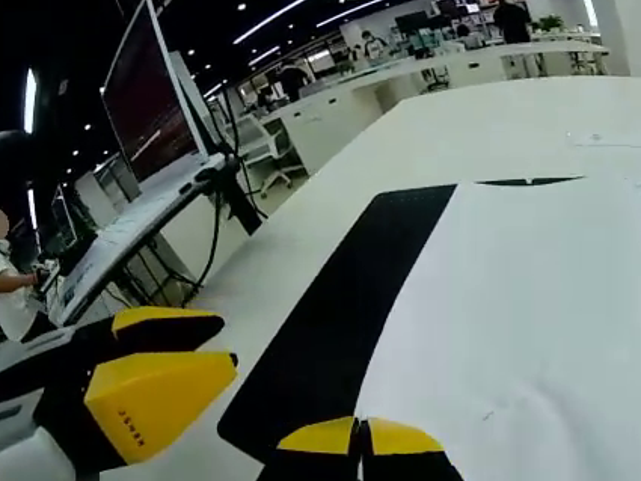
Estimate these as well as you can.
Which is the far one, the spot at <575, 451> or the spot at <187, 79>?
spot at <187, 79>
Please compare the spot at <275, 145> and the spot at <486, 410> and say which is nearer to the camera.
spot at <486, 410>
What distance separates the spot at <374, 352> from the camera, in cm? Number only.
19.3
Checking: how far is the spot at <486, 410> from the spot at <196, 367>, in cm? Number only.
13.2
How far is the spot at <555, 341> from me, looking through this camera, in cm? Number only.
13.0
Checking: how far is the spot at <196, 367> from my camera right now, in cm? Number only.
8.2
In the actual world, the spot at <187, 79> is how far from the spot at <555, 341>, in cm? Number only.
521.3
